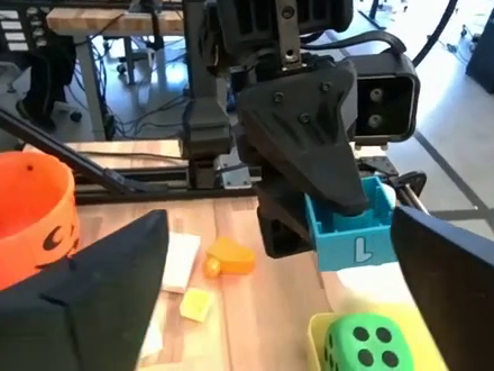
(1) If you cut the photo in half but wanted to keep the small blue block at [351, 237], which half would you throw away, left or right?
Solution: Left.
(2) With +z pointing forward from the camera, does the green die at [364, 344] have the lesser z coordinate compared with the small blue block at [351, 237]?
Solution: No.
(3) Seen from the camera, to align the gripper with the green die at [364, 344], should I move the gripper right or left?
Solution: Right.
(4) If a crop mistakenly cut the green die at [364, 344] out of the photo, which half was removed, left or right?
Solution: Right.
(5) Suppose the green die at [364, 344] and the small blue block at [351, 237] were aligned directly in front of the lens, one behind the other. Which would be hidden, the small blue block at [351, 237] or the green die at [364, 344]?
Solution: The green die.
